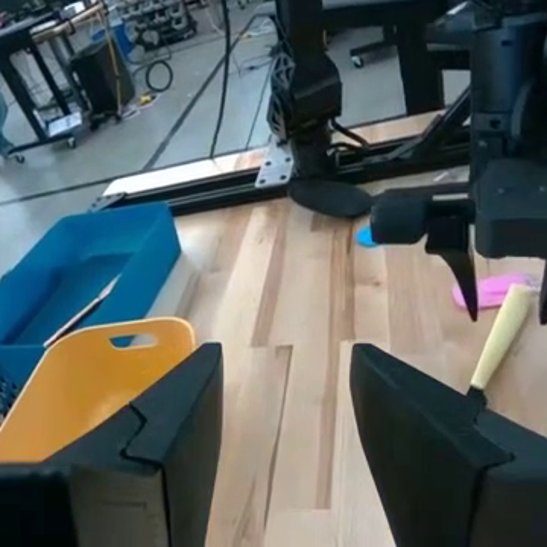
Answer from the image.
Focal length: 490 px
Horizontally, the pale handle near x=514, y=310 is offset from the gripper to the right.
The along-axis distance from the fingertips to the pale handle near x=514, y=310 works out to 26.6 centimeters.
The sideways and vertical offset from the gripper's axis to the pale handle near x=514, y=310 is 20.8 centimeters right and 10.4 centimeters down.
